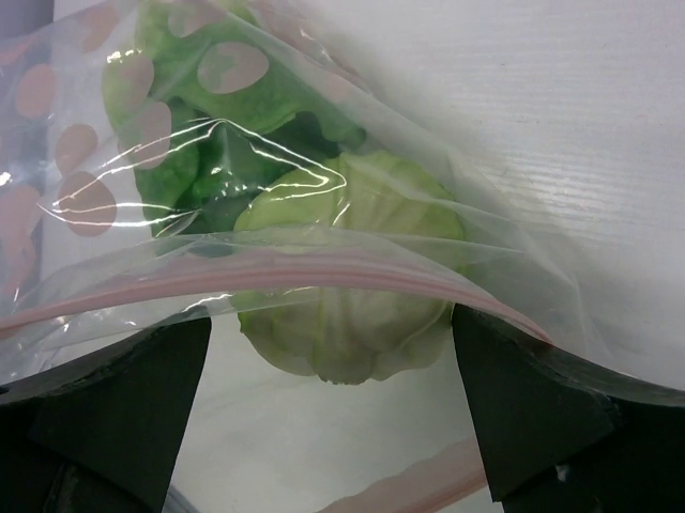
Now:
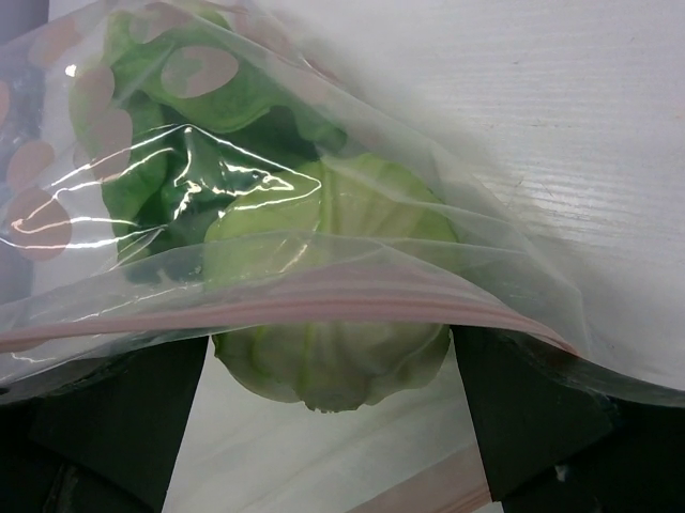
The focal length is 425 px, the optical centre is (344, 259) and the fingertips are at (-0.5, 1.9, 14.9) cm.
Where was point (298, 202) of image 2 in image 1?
[318, 195]
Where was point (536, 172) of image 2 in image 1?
[520, 163]
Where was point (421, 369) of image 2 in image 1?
[423, 349]
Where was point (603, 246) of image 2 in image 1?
[575, 229]
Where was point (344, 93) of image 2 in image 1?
[363, 93]
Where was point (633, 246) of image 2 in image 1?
[602, 229]
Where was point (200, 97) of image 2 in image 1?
[233, 94]
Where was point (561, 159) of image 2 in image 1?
[541, 152]
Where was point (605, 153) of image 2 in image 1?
[579, 146]
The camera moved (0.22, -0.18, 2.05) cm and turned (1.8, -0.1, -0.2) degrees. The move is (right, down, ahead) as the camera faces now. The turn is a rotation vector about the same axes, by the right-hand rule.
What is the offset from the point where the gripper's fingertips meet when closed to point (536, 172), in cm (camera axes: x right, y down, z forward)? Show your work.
Match in image 1: (520, 163)
Lens distortion: small
With the camera's turn undone = (520, 163) rotated by (-1.8, 0.1, 0.2) degrees = (520, 177)
Disparity in x = 520 - 536 = -16 px
Pixels from centre = 520 - 344 = 176 px
Depth = (focal length · move right - pixels from centre · move ahead) / disparity = (425 · 0.22 - 176 · 2.05) / (-16) = (93.5 - 360.8) / (-16) = -267.3 / (-16) = 16.7 cm
Right of the camera = (x - centre x) · depth / focal length = (536 - 344) · 16.7 / 425 = 7.5 cm
Down from the camera = (y - centre y) · depth / focal length = (172 - 259) · 16.7 / 425 = -3.4 cm
Offset = (right, down, depth) - fingertips = (7.5, -3.4, 16.7) - (-0.5, 1.9, 14.9) = (8.0, -5.3, 1.8) cm
If I closed now, would that point be between the fingertips? no
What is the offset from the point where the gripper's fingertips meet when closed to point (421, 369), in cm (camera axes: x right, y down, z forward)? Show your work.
Match in image 1: (423, 349)
Lens distortion: small
With the camera's turn undone = (423, 349) rotated by (-1.8, 0.1, 0.2) degrees = (424, 363)
Disparity in y = 363 - 369 = -6 px, too small to triangulate
Depth by eye ≈ 13.1 cm
Right of the camera = (x - centre x) · depth / focal length = (421 - 344) · 13.1 / 425 = 2.4 cm
Down from the camera = (y - centre y) · depth / focal length = (369 - 259) · 13.1 / 425 = 3.4 cm
Offset = (right, down, depth) - fingertips = (2.4, 3.4, 13.1) - (-0.5, 1.9, 14.9) = (2.9, 1.5, -1.8) cm
If I closed now, would that point be between the fingertips? maybe
